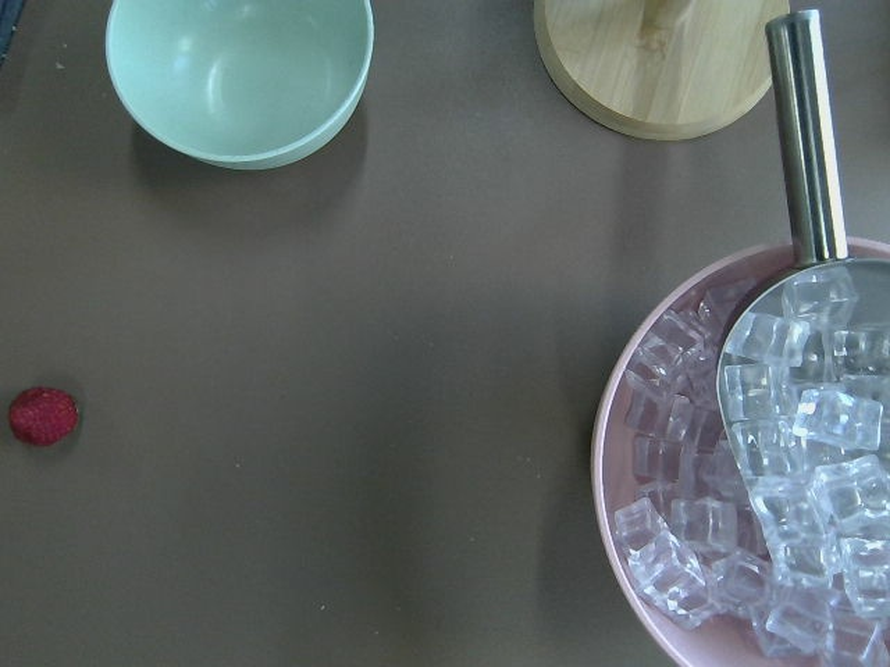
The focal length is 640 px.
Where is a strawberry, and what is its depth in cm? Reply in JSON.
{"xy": [45, 416], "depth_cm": 33.0}
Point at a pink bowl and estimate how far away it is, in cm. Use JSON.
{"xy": [715, 642], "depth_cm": 29.4}
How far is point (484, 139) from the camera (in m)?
0.377
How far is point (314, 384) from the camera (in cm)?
35.8
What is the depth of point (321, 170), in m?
0.374
